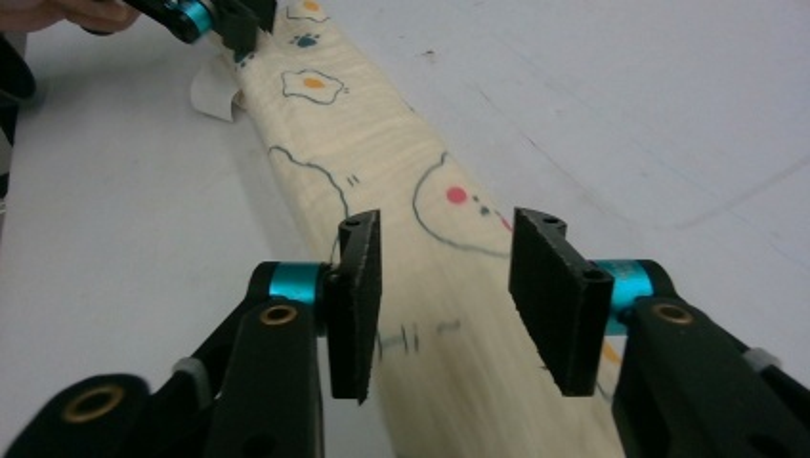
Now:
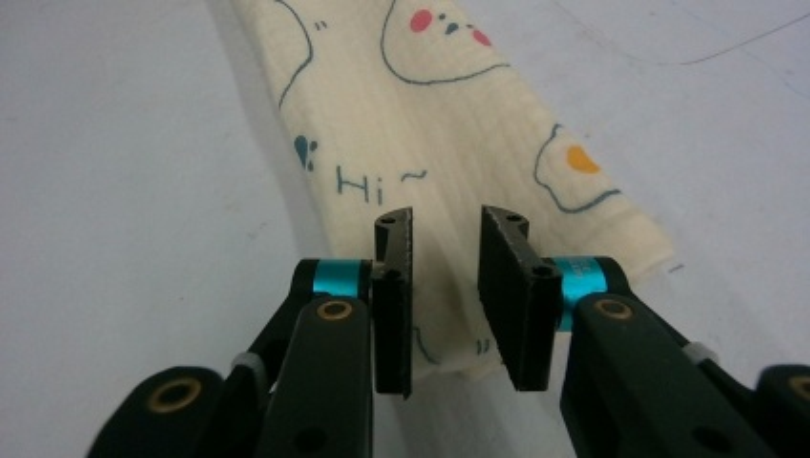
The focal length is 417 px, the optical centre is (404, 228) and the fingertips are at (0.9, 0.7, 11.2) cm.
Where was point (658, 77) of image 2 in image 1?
[656, 243]
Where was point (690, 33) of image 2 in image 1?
[680, 194]
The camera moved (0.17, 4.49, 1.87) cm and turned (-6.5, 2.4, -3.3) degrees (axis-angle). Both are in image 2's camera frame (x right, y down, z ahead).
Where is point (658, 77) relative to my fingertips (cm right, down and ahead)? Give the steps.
In image 1: (656, 243)
Lens distortion: small
Corrected for the turn = (656, 243) rotated by (6.5, -2.4, 3.3) degrees = (633, 210)
Parallax in y = 210 - 77 = 133 px
Pixels from centre = 210 - 228 = -18 px
Depth = (focal length × move down - pixels from centre × move ahead) / parallax = (417 × 4.49 - (-18) × 1.87) / 133 = (1872.33 - (-33.66)) / 133 = 1905.99 / 133 = 14.3 cm
Right of the camera ≈ 8.8 cm
Down from the camera ≈ -5.3 cm
Offset = (right, down, depth) - fingertips = (8.8, -5.3, 14.3) - (0.9, 0.7, 11.2) = (7.9, -6.0, 3.1) cm
Is that point where the fingertips would close? no
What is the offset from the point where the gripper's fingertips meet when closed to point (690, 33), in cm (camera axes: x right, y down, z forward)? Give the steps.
In image 1: (680, 194)
Lens distortion: small
Corrected for the turn = (680, 194) rotated by (6.5, -2.4, 3.3) degrees = (662, 163)
Parallax in y = 163 - 33 = 130 px
Pixels from centre = 163 - 228 = -65 px
Depth = (focal length × move down - pixels from centre × move ahead) / parallax = (417 × 4.49 - (-65) × 1.87) / 130 = (1872.33 - (-121.55)) / 130 = 1993.88 / 130 = 15.3 cm
Right of the camera ≈ 10.6 cm
Down from the camera ≈ -7.3 cm
Offset = (right, down, depth) - fingertips = (10.6, -7.3, 15.3) - (0.9, 0.7, 11.2) = (9.7, -8.0, 4.1) cm
Is that point where the fingertips would close? no
